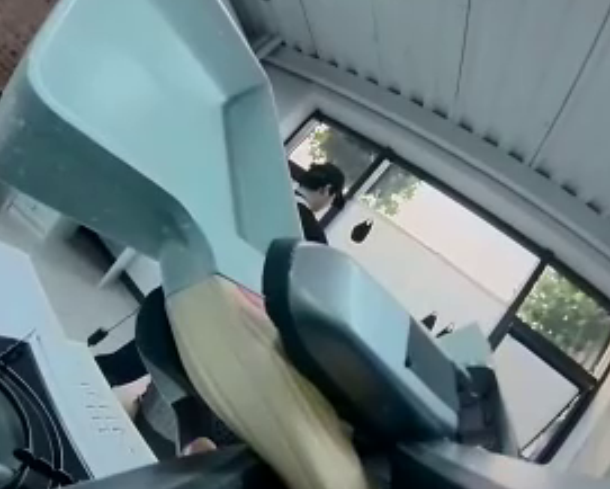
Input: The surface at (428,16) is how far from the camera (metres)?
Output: It's 2.17m away.
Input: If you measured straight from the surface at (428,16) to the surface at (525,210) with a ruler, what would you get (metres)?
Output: Around 1.71m, point to point.
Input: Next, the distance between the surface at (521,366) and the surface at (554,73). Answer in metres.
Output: roughly 2.25m
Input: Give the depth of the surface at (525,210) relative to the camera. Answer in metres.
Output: Estimated at 2.53m.
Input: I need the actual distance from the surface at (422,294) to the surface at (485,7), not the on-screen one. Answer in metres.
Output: Around 2.23m.
